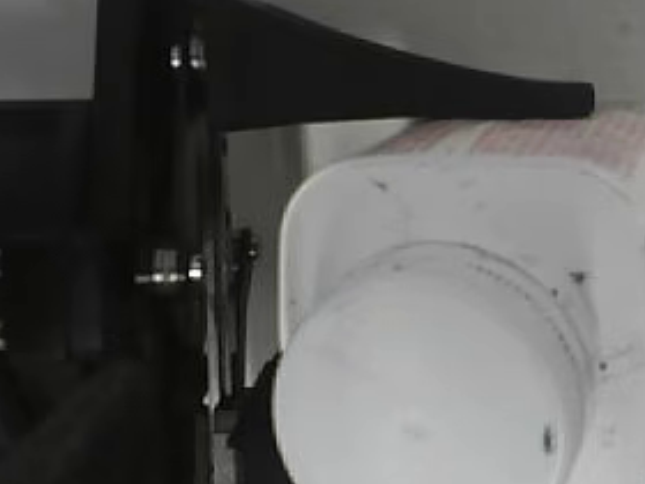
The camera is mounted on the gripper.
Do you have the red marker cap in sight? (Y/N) N
